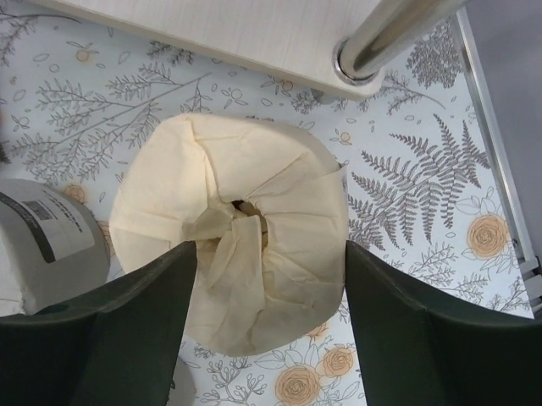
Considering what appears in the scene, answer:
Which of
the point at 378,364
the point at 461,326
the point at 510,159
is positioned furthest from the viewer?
the point at 510,159

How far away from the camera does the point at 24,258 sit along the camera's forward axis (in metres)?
0.156

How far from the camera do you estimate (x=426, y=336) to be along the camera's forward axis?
0.069 m

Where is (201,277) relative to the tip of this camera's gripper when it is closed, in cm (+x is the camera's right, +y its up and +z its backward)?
(-3.1, -1.4, -0.7)

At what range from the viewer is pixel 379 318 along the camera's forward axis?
0.098 m

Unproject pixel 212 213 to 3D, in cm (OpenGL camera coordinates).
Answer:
(-2.7, -0.3, -15.0)

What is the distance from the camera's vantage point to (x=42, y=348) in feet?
0.167

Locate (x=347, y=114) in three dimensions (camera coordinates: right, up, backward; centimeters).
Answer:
(6.3, 7.6, -27.3)

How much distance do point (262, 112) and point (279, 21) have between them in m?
0.077

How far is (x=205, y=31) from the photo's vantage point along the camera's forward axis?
0.630ft

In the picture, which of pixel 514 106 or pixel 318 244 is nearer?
pixel 318 244

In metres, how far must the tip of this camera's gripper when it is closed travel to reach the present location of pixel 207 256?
0.031

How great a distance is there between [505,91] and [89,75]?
358 millimetres

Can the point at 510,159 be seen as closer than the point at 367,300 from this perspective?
No

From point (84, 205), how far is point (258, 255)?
176 millimetres

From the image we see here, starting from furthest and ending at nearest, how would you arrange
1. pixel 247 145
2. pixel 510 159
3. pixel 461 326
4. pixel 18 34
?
pixel 510 159, pixel 18 34, pixel 247 145, pixel 461 326

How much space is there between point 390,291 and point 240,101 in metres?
0.209

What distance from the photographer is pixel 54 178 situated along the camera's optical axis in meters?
0.248

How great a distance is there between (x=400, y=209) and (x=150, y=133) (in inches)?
8.42

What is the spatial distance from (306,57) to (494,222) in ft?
0.751

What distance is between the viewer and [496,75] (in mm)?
307

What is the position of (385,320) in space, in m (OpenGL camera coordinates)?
(0.032, -0.032, -0.093)

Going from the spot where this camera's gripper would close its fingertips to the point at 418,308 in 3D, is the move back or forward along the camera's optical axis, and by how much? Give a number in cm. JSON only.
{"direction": "back", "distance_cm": 7.3}

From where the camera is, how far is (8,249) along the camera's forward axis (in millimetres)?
150

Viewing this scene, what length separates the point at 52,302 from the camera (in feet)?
0.562

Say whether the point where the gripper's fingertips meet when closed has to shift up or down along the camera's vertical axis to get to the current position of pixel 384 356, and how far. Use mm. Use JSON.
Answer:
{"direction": "down", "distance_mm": 24}

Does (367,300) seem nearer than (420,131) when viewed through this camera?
Yes
